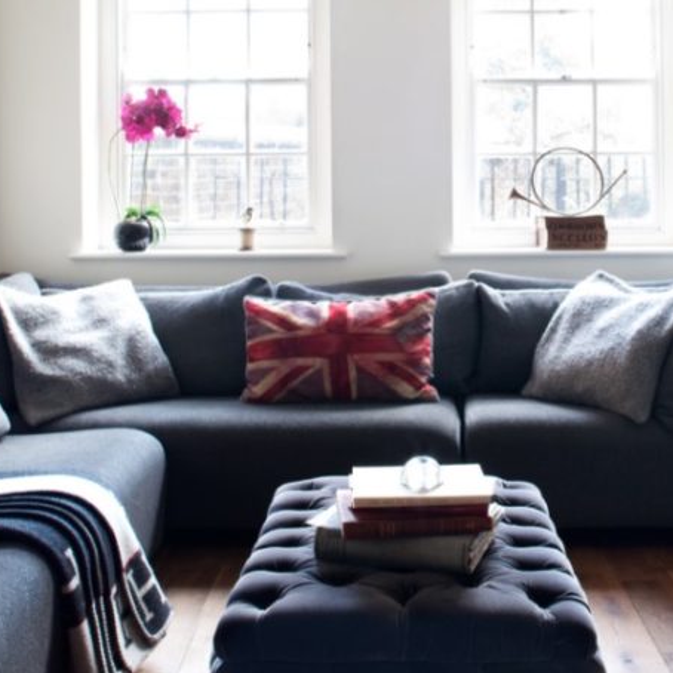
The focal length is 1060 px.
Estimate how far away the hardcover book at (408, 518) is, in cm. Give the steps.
Opposite edges: (339, 513), (495, 525)
Real size ≈ 30.6 cm
Size in the image = sqrt((495 - 339)^2 + (525 - 513)^2) = 156 px
Depth = focal length * real size / size in the image = 1060 * 30.6 / 156 = 207.9 cm
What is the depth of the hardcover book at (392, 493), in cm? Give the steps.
Opposite edges: (349, 488), (494, 484)
Real size ≈ 28.7 cm
Size in the image = sqrt((494 - 349)^2 + (488 - 484)^2) = 145 px
Depth = focal length * real size / size in the image = 1060 * 28.7 / 145 = 209.8 cm
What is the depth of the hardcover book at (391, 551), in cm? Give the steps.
Opposite edges: (311, 525), (487, 552)
Real size ≈ 35.0 cm
Size in the image = sqrt((487 - 311)^2 + (552 - 525)^2) = 178 px
Depth = focal length * real size / size in the image = 1060 * 35.0 / 178 = 208.4 cm
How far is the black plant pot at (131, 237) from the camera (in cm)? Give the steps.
Opposite edges: (114, 235), (153, 235)
Real size ≈ 16.3 cm
Size in the image = 153 - 114 = 39 px
Depth = focal length * real size / size in the image = 1060 * 16.3 / 39 = 443.0 cm
